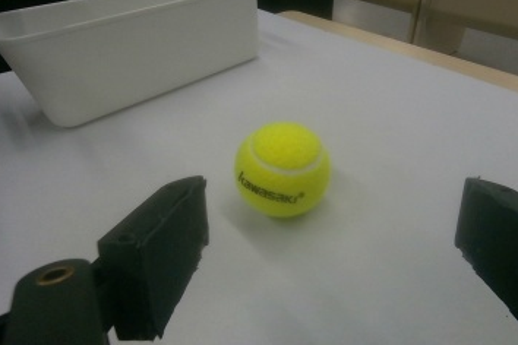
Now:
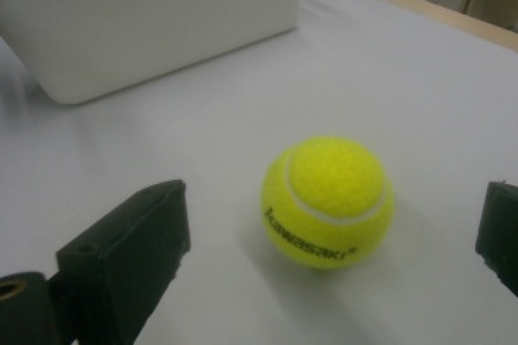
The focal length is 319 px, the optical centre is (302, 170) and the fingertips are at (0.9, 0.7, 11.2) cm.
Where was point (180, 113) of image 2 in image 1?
[167, 128]
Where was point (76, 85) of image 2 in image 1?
[76, 110]
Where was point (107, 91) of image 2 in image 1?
[102, 114]
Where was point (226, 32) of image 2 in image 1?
[200, 62]
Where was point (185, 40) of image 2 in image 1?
[168, 69]
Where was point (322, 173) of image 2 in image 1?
[275, 142]
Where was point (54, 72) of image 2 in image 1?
[59, 99]
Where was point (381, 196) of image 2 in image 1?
[318, 156]
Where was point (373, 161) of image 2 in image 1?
[312, 134]
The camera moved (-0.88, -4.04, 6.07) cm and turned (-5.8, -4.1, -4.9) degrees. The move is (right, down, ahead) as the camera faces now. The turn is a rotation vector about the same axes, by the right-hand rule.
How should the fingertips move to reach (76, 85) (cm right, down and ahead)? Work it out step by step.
Same point in image 1: (76, 110)
Lens distortion: small
Without the rotation = (76, 110) rotated by (5.8, 4.1, 4.9) degrees = (110, 61)
Parallax in x = 110 - 76 = 34 px
Pixels from centre = 110 - 302 = -192 px
Depth = (focal length * move right - pixels from centre * move ahead) / parallax = (319 * (-0.88) - (-192) * 6.07) / 34 = (-280.72 - (-1165.44)) / 34 = 884.72 / 34 = 26.0 cm
Right of the camera ~ -18.6 cm
Down from the camera ~ -7.0 cm
From the fingertips = (right, down, depth) - fingertips = (-18.6, -7.0, 26.0) - (0.9, 0.7, 11.2) = (-19.5, -7.7, 14.8) cm
Between the fingers? no
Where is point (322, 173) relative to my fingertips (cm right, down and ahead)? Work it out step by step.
Same point in image 1: (275, 142)
Lens distortion: small
Without the rotation = (275, 142) rotated by (5.8, 4.1, 4.9) degrees = (302, 108)
Parallax in y = 108 - 173 = -65 px
Pixels from centre = 108 - 170 = -62 px
Depth = (focal length * move down - pixels from centre * move ahead) / parallax = (319 * (-4.04) - (-62) * 6.07) / (-65) = (-1288.76 - (-376.34)) / (-65) = -912.42 / (-65) = 14.0 cm
Right of the camera = (x - centre x) * depth / focal length = (322 - 302) * 14.0 / 319 = 0.9 cm
Down from the camera = (y - centre y) * depth / focal length = (173 - 170) * 14.0 / 319 = 0.1 cm
From the fingertips = (right, down, depth) - fingertips = (0.9, 0.1, 14.0) - (0.9, 0.7, 11.2) = (0.0, -0.6, 2.8) cm
Between the fingers? no
